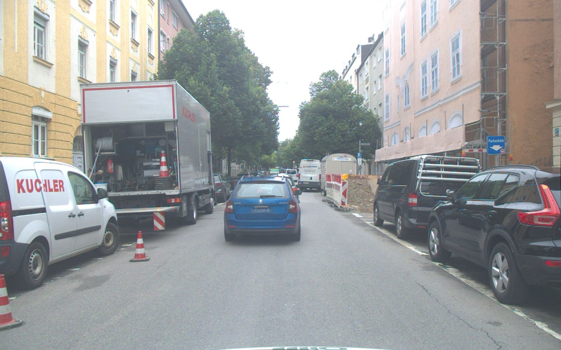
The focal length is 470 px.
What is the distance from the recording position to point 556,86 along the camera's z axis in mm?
16671

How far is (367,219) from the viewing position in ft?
55.1

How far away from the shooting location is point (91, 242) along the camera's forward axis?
27.2 feet

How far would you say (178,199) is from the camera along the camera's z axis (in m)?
12.7

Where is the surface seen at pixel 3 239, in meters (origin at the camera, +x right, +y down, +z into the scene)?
(-3.53, 0.81, 5.93)

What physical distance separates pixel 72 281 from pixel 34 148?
13786 millimetres

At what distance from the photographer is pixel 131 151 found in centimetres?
1460

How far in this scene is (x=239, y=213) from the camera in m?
9.98

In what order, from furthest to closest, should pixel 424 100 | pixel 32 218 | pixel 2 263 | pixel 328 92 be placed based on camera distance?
pixel 328 92 > pixel 424 100 > pixel 32 218 > pixel 2 263

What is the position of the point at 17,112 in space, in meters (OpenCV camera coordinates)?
(-9.74, -2.08, 17.19)

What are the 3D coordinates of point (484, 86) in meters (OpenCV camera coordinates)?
(9.89, -4.06, 23.40)

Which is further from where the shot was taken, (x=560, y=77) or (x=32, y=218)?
(x=560, y=77)

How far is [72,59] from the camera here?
21.6m

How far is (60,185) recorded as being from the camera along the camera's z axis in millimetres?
7365

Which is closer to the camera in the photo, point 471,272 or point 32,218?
point 32,218

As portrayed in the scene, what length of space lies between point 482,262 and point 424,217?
425cm

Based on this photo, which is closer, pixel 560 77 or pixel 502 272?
pixel 502 272

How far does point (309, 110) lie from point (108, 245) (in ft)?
125

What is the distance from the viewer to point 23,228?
6227mm

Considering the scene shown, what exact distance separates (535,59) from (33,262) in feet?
66.8

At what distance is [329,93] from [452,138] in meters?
26.7

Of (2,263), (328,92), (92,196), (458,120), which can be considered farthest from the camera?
(328,92)

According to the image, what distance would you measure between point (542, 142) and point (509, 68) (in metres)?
3.29
